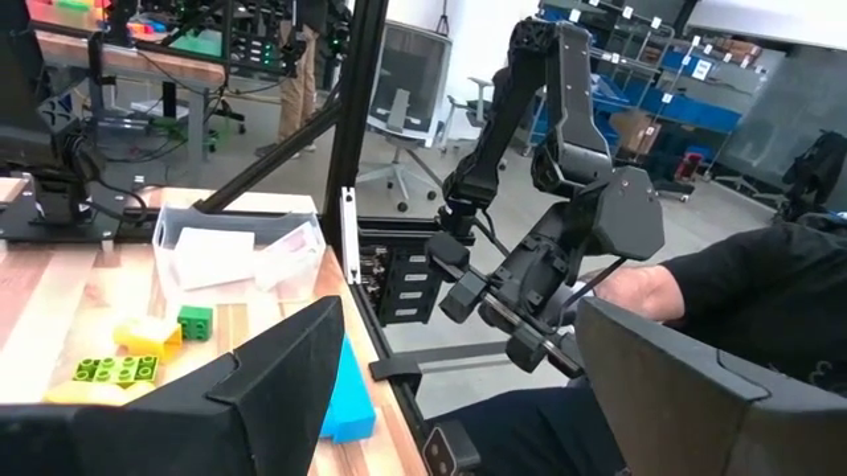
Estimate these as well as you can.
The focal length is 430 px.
### Planning a pinch grasp: is the yellow block located at (148, 336) narrower than the 1.8 centimetres finger gap? (Y/N)
N

### The black frame post located at (368, 48) to the yellow block located at (148, 336), how far? Give it in centimetres. Spell it out.
Forty-four centimetres

### Please report the distance between the lens and the yellow block located at (148, 336). Give it in centimetres. Spell it out.
Forty-three centimetres

### What depth would a depth sensor at the camera report for the black frame post located at (368, 48)? Give it in centimetres. Spell it out.
Fifty-eight centimetres

